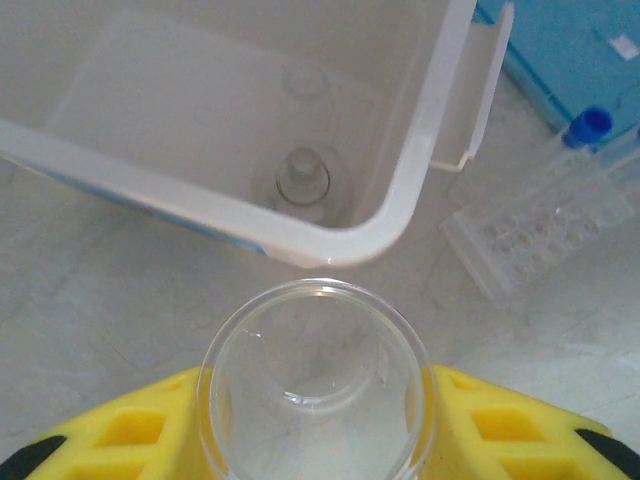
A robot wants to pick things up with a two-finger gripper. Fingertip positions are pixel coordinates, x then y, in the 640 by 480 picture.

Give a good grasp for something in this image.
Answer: [[498, 182], [558, 270]]

